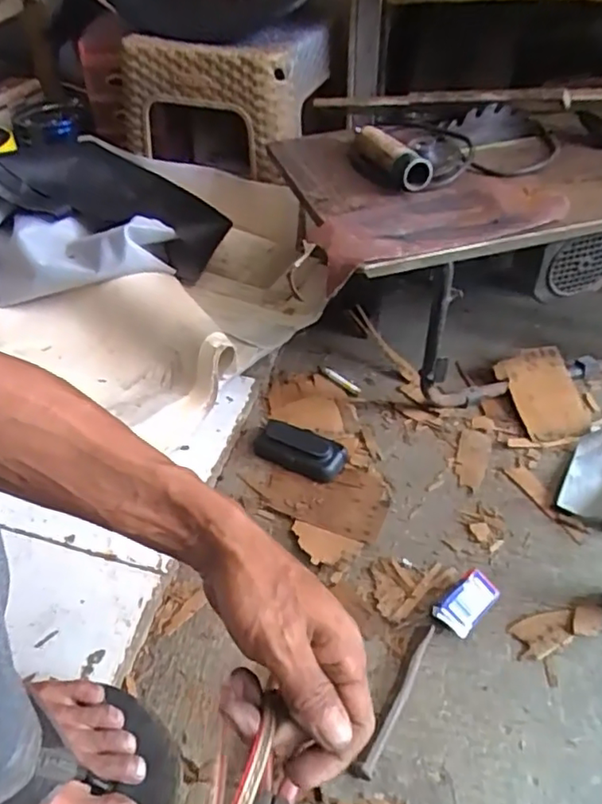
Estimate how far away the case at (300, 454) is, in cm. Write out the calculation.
Edge pixels: (258, 432), (343, 469)
True span ≈ 10.7 cm
Apparent span = √((343 − 258)² + (469 − 432)²) = 93 px
Focal length ≈ 600 px
Depth = focal length × true span / apparent span = 600 × 10.7 / 93 = 69.0 cm
